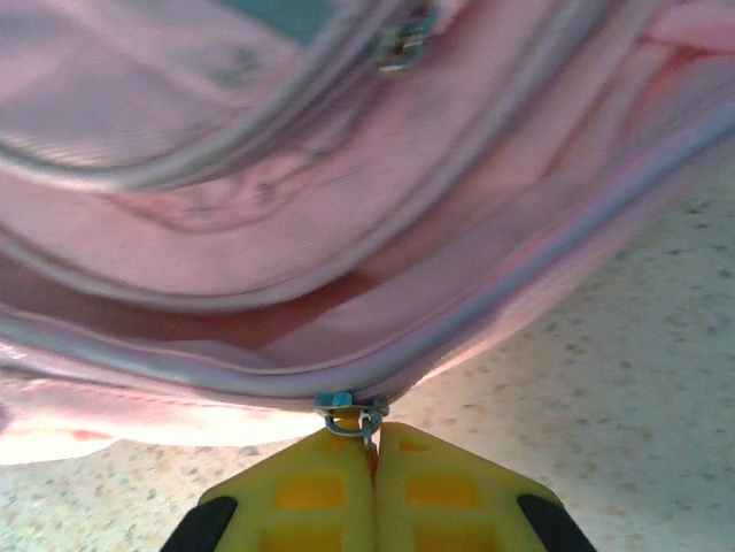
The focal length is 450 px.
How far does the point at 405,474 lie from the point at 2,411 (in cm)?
12.0

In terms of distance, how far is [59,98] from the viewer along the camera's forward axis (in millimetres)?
102

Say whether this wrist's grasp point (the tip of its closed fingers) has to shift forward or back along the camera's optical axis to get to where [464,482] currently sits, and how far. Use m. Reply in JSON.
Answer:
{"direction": "back", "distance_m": 0.024}

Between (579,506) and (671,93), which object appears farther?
(579,506)

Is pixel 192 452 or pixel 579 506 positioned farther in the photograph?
pixel 192 452

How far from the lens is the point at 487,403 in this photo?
13.8 centimetres

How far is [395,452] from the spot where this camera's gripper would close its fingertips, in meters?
0.018

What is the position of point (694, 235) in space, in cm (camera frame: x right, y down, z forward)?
(9.5, -1.3, 13.0)

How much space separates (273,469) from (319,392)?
2.0 centimetres

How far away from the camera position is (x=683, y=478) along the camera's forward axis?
12.2 cm

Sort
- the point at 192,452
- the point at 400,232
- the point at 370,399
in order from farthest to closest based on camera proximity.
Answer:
1. the point at 192,452
2. the point at 400,232
3. the point at 370,399

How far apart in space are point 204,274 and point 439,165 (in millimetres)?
64

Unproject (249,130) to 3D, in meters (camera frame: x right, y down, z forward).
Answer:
(-0.026, -0.032, 0.097)

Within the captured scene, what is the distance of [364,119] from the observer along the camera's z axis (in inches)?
4.18

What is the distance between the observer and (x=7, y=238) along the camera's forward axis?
0.111 metres

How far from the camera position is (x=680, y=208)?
132 millimetres

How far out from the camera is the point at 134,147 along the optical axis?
0.099 meters

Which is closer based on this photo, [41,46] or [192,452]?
[41,46]

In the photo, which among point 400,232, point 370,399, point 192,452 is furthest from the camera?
point 192,452

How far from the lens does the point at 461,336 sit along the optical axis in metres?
0.097

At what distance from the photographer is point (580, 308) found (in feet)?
0.444

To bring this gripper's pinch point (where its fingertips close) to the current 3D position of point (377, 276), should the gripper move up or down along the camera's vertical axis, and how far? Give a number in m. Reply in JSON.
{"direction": "up", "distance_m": 0.036}

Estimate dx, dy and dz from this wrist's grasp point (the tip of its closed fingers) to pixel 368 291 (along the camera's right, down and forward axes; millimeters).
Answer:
(-2, -32, 12)

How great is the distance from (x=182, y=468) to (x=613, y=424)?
5.72 inches

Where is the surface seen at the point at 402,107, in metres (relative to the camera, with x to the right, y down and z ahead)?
(0.008, -0.041, 0.105)

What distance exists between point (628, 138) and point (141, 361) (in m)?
0.127

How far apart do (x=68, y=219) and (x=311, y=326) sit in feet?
0.220
